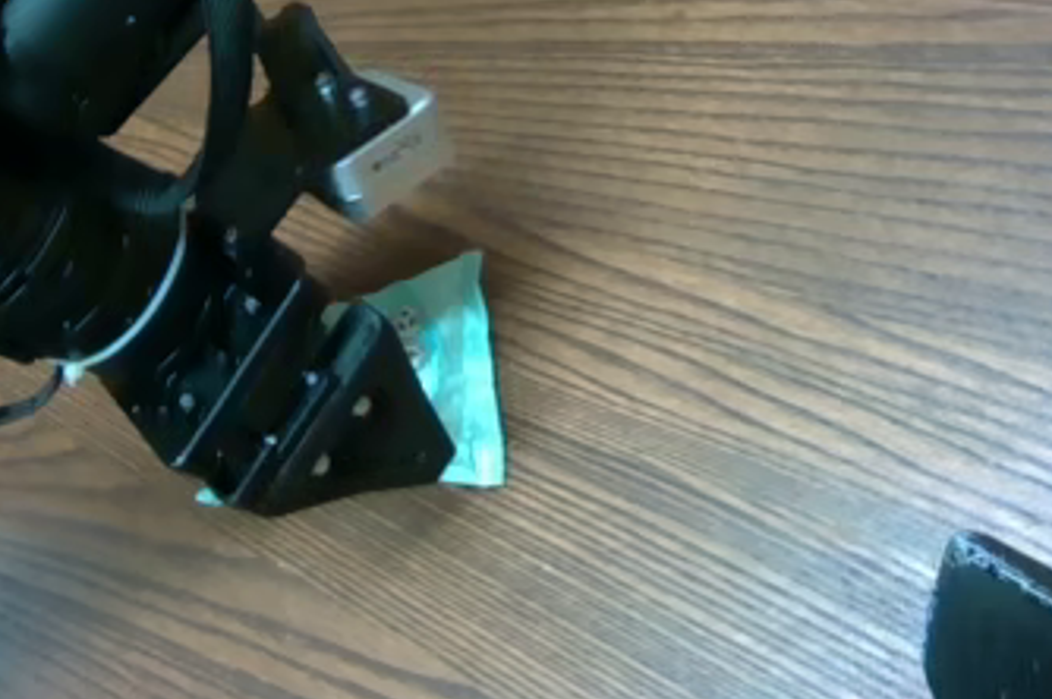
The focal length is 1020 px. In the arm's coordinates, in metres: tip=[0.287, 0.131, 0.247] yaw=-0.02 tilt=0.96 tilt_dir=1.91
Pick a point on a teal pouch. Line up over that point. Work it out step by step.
Teal pouch: pixel (433, 306)
Where the gripper would land: (815, 668)
Gap right in the picture ~ -0.126 m
Gap up in the picture ~ 0.132 m
Picture right, in the arm's axes = (cos(yaw), sin(yaw)) = (cos(-0.02), sin(-0.02)) = (1.000, -0.020)
Picture up, in the arm's axes = (-sin(yaw), cos(yaw)) = (0.020, 1.000)
Move = gap right * picture right + gap up * picture up = -0.126 * (1.000, -0.020) + 0.132 * (0.020, 1.000) = (-0.123, 0.135) m
Target = tip + move = (0.287, 0.131) + (-0.123, 0.135) = (0.164, 0.266) m
Length of the move = sqrt((-0.123)**2 + 0.135**2) = 0.183 m
Already lined up (within 0.02 m)? 0.183 >= 0.02, so no
